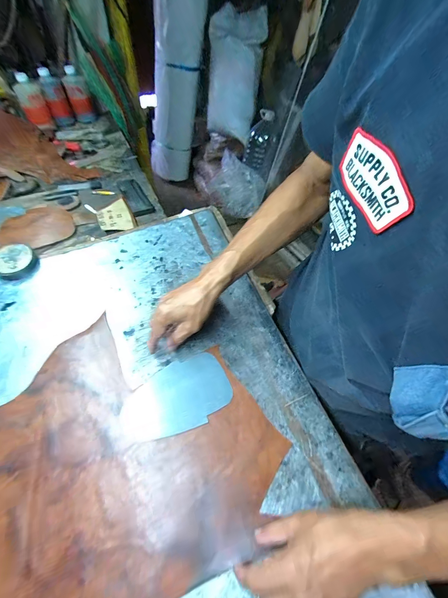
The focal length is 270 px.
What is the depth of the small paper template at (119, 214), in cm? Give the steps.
Edge pixels: (100, 227), (130, 210)
Actual size ≈ 8.5 cm
Apparent size = √((130 - 100)² + (227 - 210)²) = 34 px
Depth = focal length · actual size / apparent size = 270 · 8.5 / 34 = 67.5 cm
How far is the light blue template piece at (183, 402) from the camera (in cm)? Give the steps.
Edge pixels: (120, 420), (227, 378)
Actual size ≈ 17.9 cm
Apparent size = √((227 - 120)² + (420 - 378)²) = 115 px
Depth = focal length · actual size / apparent size = 270 · 17.9 / 115 = 42.0 cm
